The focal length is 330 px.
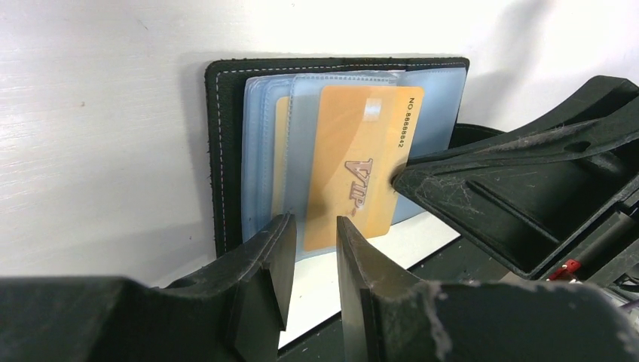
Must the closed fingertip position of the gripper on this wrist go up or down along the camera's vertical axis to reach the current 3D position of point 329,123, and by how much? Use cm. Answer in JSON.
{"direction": "up", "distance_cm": 4.2}

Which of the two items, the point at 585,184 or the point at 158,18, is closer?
the point at 158,18

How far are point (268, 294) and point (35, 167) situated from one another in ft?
0.254

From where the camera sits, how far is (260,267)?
85mm

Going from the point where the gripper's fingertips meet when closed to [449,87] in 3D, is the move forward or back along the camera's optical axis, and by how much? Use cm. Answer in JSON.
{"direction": "forward", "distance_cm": 2.8}

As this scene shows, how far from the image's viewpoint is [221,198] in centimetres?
12.9

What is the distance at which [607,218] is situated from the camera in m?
0.140

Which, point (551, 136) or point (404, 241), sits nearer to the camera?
point (551, 136)

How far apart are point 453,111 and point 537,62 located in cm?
12.2

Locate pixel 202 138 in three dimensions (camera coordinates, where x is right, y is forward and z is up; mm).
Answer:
(-45, 120, 17)

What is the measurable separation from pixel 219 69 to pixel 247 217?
59 millimetres

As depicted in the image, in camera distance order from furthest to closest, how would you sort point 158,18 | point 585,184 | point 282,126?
point 585,184 > point 282,126 > point 158,18

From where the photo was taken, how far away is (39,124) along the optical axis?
0.090 meters

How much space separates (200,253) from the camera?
5.53 inches

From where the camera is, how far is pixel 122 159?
107 mm

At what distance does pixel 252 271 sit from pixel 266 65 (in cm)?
7.5

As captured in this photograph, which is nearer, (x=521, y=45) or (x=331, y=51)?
(x=331, y=51)

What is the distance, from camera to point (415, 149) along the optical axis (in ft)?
0.603

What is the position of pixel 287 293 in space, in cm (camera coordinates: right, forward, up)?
(-1.4, 12.7, -4.2)

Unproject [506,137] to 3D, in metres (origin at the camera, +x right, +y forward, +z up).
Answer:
(0.091, 0.161, 0.023)

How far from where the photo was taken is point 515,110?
26.3 cm

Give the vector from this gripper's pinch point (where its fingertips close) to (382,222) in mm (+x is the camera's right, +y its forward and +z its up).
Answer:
(38, 35, -4)

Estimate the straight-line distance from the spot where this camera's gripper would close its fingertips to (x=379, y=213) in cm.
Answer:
4.6

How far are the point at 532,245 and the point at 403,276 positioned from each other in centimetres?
11.6

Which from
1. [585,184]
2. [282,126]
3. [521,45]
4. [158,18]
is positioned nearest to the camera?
[158,18]

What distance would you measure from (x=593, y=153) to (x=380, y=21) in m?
0.107

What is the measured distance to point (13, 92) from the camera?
0.085 meters
